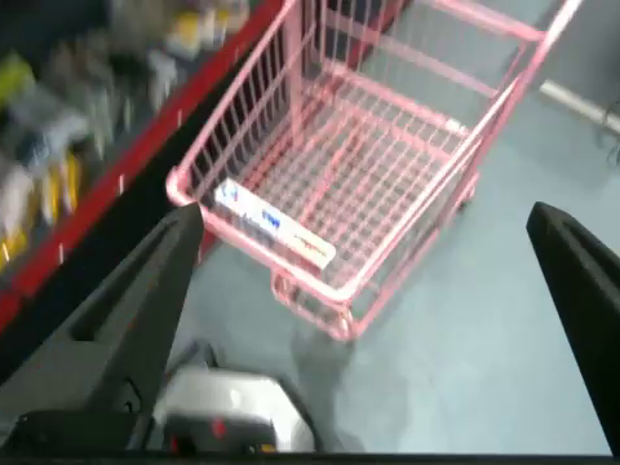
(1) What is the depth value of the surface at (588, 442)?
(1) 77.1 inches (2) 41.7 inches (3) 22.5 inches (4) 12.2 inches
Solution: 2
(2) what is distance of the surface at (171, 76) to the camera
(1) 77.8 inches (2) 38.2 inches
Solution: 2
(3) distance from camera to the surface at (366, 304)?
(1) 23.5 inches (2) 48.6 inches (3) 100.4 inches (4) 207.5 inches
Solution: 2
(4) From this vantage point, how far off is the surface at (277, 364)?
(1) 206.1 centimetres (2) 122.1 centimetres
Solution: 2
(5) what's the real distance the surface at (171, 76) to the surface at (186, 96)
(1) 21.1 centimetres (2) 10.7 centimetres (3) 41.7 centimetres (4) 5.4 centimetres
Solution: 4
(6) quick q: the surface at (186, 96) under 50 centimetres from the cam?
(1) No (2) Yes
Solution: 1
